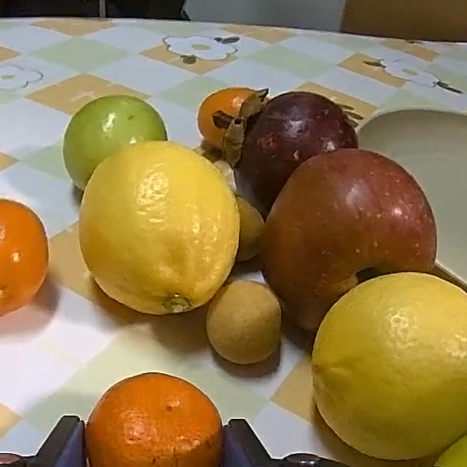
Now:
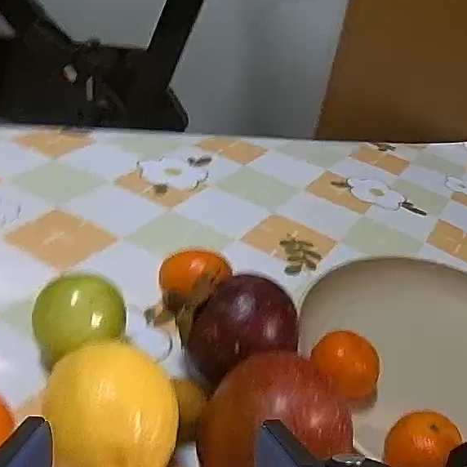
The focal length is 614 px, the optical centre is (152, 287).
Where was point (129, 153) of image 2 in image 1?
[153, 32]
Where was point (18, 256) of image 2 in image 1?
[43, 110]
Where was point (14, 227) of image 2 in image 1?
[37, 88]
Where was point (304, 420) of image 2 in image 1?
[385, 209]
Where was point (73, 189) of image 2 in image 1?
[98, 58]
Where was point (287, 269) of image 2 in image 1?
hidden
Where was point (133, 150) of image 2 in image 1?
[157, 31]
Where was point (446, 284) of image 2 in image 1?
out of view
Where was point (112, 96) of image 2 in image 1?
hidden
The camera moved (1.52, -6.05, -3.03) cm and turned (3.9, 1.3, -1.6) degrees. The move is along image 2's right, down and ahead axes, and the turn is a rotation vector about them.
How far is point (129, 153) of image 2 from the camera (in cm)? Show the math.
Same point in image 1: (153, 32)
Lens distortion: too large to triangulate
Depth ≈ 50.9 cm
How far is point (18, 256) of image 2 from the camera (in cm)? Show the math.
Same point in image 1: (43, 110)
Lens distortion: too large to triangulate
Depth ≈ 37.3 cm
